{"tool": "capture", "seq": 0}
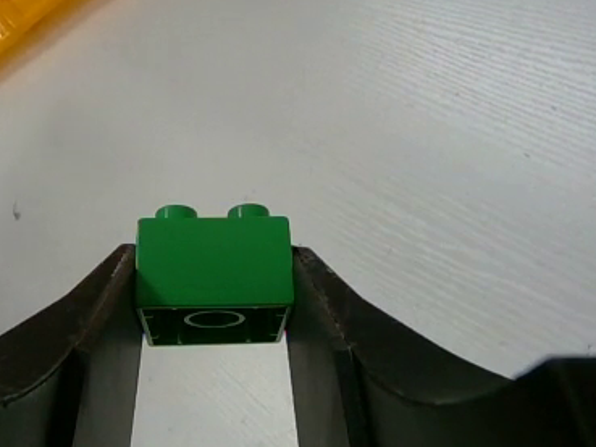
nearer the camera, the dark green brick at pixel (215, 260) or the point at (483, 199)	the dark green brick at pixel (215, 260)
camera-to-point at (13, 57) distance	22.6 in
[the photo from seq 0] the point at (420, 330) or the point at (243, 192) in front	the point at (420, 330)
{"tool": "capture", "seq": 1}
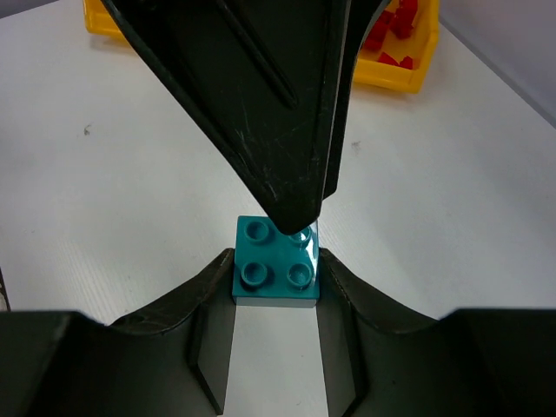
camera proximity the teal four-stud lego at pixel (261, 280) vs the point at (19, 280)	the teal four-stud lego at pixel (261, 280)
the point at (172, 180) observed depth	16.6 in
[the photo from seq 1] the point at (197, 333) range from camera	3.1 in
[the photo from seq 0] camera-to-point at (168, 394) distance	16.4 in
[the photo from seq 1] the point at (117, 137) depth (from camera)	17.6 in
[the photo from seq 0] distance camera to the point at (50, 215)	20.1 in
